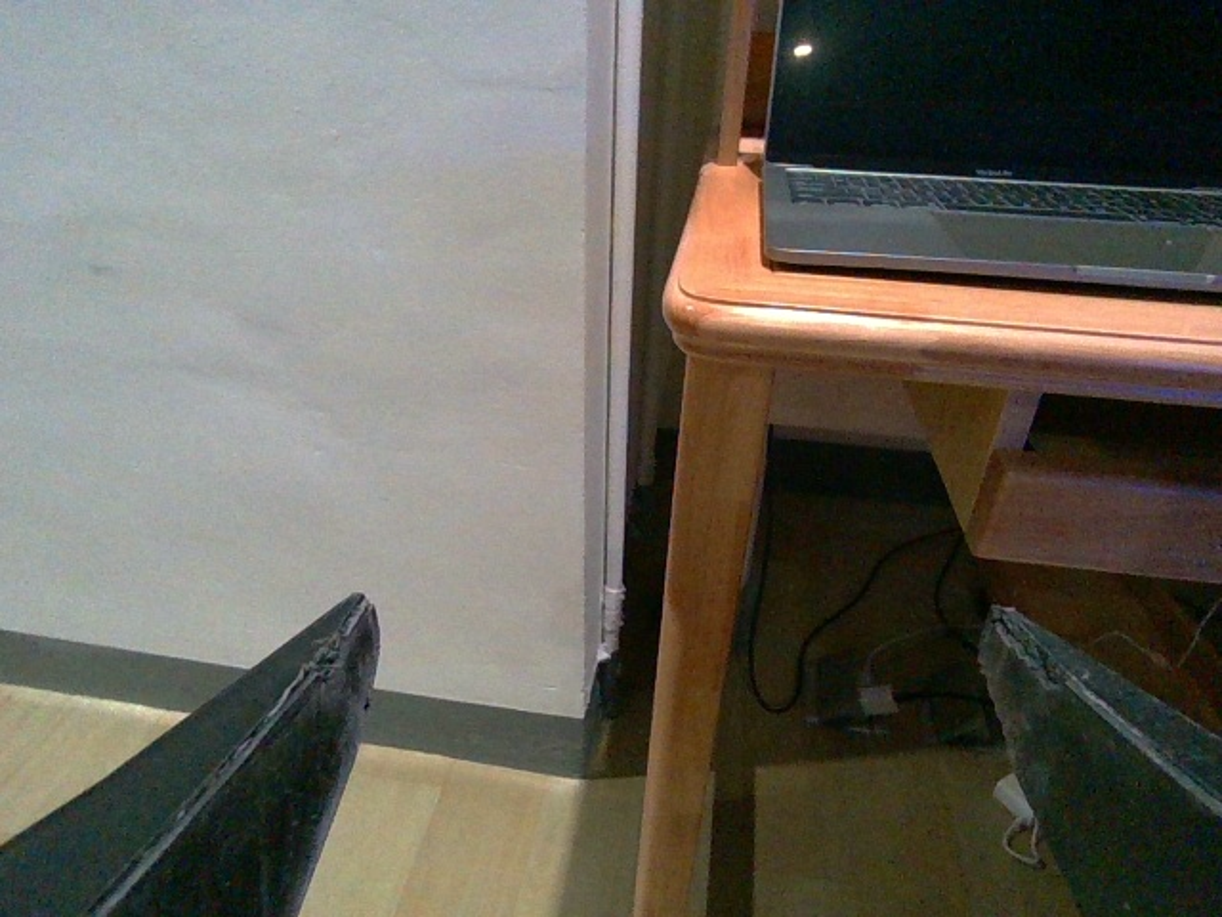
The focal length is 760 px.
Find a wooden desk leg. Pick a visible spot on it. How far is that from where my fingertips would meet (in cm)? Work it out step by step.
Where the fingertips would meet: pixel (675, 629), depth ≈ 10.2 cm
Wooden desk leg: pixel (722, 425), depth ≈ 35.0 cm
Forward = object depth - fingertip depth = 35.0 - 10.2 = 24.8 cm
Right of the fingertips ≈ 4.3 cm
Down from the fingertips ≈ -4.1 cm
Straight-line distance = sqrt(forward^2 + right^2 + down^2) = sqrt(24.8^2 + 4.3^2 + (-4.1)^2) = 25.5 cm
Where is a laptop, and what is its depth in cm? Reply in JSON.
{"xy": [965, 186], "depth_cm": 48.8}
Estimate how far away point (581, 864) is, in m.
0.88
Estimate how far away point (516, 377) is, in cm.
69.1
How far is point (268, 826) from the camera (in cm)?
7.5
